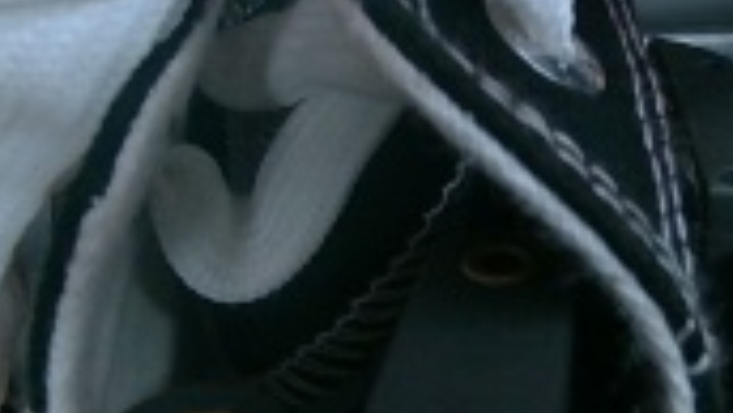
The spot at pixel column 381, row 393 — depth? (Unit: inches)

Roughly 2.6 inches.

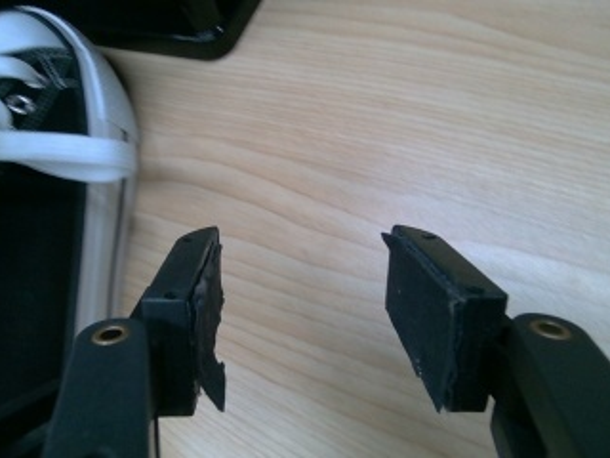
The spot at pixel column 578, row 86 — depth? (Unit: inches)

Roughly 6.6 inches.

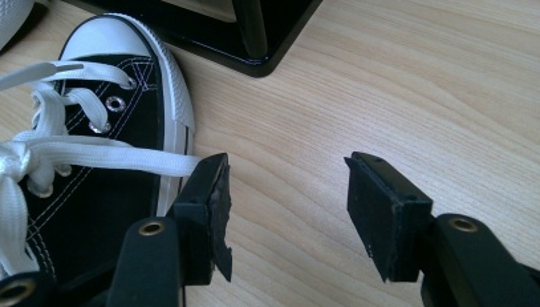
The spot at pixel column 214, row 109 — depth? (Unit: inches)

Roughly 8.0 inches.

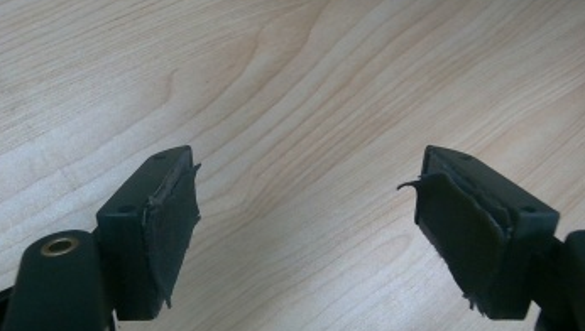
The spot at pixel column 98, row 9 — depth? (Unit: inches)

Roughly 7.3 inches.

